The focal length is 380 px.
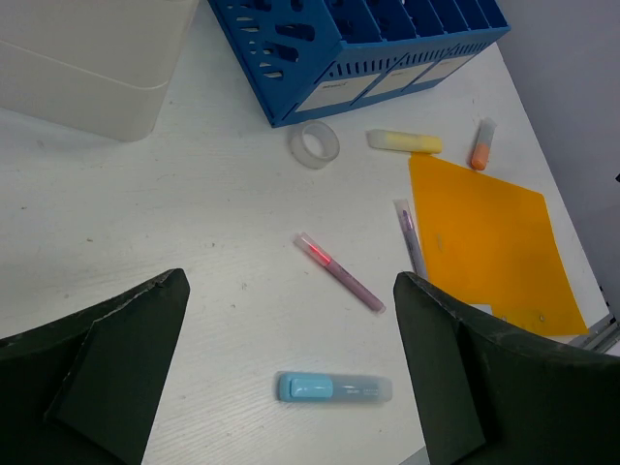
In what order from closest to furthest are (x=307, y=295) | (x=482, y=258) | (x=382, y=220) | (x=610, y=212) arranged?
(x=307, y=295) < (x=382, y=220) < (x=482, y=258) < (x=610, y=212)

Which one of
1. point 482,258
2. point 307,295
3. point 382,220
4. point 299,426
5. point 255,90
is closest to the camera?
point 299,426

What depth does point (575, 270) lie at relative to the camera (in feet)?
2.10

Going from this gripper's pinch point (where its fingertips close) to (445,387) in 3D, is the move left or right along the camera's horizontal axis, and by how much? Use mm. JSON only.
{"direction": "right", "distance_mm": 42}

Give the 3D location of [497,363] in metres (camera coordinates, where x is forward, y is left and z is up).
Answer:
(0.071, -0.036, -0.024)

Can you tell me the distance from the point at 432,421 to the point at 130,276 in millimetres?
250

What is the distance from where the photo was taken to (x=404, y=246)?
44.8cm

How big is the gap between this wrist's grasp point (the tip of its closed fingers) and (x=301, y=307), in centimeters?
21.4

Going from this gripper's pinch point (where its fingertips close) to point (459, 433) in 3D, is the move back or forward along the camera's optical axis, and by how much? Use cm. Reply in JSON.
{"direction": "back", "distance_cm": 6.2}

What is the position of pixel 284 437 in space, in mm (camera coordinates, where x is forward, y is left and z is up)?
(315, 15, -168)

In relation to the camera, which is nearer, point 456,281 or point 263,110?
point 263,110

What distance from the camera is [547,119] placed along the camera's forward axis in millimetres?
746

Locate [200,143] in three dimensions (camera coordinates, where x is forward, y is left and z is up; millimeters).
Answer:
(351, 95, 85)

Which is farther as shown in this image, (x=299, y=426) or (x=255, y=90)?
(x=255, y=90)

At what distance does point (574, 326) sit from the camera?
22.81 inches

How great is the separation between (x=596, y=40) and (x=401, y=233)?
57.7 cm

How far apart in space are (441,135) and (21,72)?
1.619 feet

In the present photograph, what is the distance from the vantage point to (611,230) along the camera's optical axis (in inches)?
27.26

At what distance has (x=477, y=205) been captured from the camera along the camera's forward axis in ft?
1.78

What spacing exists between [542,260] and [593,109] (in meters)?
0.33

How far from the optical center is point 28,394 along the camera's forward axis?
0.07 m

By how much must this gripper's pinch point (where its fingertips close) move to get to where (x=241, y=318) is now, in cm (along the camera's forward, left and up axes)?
(17.6, 4.7, -5.3)

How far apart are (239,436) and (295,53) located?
330 mm

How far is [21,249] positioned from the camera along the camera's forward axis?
25.9 centimetres

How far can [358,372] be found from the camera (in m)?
0.37

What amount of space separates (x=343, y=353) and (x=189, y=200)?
0.664 ft

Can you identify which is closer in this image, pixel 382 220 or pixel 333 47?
pixel 333 47
